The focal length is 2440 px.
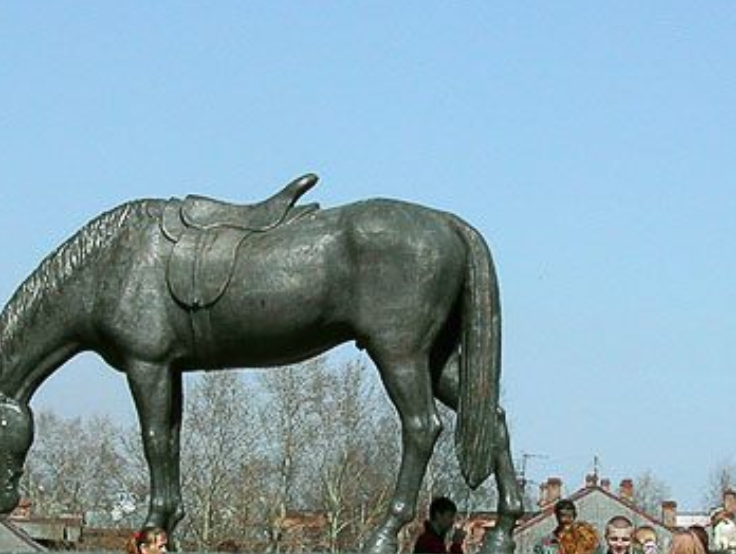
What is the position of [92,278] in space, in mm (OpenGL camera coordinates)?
(-1854, -6, -16344)

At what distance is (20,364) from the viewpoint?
54.3 ft

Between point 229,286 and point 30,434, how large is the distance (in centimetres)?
184

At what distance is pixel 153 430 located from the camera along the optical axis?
16.2 metres

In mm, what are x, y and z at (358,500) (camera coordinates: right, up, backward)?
(-239, -5630, -61462)

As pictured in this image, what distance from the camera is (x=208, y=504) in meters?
56.2

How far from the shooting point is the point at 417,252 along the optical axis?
1597 centimetres

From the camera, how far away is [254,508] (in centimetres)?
5900

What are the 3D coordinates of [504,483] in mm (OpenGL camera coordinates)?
(919, -1390, -16446)

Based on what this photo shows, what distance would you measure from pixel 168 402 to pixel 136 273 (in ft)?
2.92

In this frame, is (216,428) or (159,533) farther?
(216,428)

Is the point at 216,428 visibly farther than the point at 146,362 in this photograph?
Yes

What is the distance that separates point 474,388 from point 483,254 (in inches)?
35.2

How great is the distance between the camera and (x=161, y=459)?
16250mm

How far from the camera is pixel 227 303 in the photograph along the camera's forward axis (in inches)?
633

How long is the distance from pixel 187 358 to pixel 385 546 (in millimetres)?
1860

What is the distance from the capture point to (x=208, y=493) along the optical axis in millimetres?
56920

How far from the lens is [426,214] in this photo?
16163 mm

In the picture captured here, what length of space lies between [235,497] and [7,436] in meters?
43.2

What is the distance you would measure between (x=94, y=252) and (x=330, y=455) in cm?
4534

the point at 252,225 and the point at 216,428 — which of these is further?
the point at 216,428
